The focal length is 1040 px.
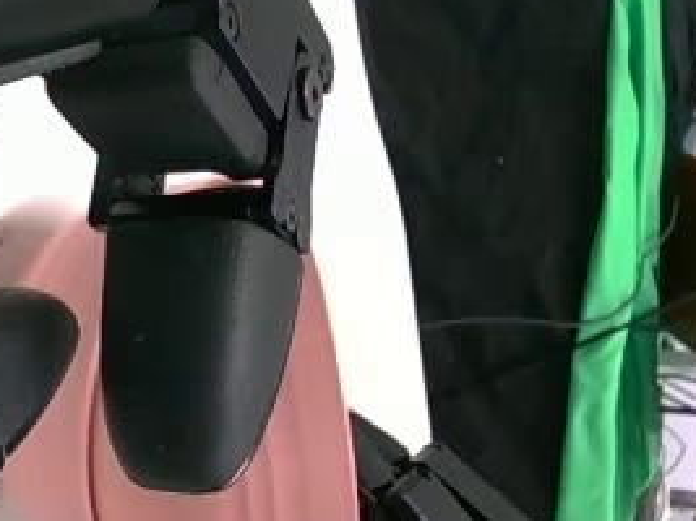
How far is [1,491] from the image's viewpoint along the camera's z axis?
28.2 cm

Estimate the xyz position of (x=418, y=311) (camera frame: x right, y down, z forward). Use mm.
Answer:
(64, 49, 1004)

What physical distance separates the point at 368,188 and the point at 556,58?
0.997 ft

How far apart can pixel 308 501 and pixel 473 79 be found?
2.321 feet

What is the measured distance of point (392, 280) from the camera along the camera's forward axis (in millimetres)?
674

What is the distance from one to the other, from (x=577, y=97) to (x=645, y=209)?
187 millimetres

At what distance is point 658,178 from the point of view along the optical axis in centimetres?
110.9

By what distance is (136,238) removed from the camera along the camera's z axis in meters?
0.131

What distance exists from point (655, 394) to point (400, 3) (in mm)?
549

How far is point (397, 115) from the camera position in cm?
90.8

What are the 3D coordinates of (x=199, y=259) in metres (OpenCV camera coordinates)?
(-0.018, 0.000, 0.126)

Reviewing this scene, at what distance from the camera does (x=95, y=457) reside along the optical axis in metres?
0.227

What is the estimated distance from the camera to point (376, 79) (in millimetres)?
894

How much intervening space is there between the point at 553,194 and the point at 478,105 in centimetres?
10.2

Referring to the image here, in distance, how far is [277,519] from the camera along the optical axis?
21.4 cm

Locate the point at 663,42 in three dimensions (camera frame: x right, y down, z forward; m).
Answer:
(0.314, -0.220, 1.110)

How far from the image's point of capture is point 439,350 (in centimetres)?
102.2
